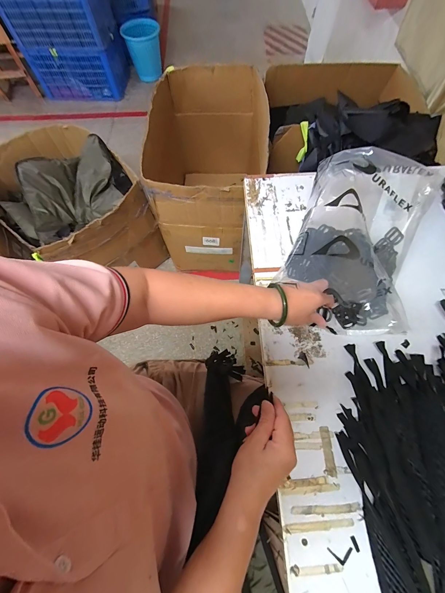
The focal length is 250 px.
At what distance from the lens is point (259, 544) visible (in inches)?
16.18

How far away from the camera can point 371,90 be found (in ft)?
3.644

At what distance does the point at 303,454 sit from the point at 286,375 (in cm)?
12.0

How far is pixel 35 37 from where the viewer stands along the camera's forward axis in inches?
60.03

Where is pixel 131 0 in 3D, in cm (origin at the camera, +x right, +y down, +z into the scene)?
(-61.2, -198.6, 169.8)

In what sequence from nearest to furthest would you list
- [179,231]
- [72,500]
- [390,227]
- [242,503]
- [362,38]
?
1. [72,500]
2. [242,503]
3. [390,227]
4. [179,231]
5. [362,38]

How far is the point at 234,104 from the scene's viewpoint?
120.4cm

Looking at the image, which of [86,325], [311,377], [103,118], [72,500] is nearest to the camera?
[72,500]

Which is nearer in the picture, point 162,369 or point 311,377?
point 311,377

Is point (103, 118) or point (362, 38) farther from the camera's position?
point (103, 118)

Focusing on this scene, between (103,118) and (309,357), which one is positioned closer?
(309,357)

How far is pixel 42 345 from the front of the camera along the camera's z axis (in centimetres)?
19.0

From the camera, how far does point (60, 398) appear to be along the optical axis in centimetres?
19.3

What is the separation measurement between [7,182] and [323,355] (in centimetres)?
133.0

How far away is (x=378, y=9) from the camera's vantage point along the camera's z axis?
1.223 meters

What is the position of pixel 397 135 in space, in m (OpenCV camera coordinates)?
(0.508, -0.467, 0.735)

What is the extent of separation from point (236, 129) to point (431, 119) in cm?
83.6

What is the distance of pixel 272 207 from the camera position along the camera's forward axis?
1.936ft

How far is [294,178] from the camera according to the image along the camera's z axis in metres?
0.624

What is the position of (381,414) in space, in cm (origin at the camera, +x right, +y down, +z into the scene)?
(25.8, 19.2, 41.1)

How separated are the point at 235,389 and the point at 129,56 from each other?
240.3cm

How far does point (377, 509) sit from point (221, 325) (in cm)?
92.2

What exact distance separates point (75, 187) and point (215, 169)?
842 millimetres
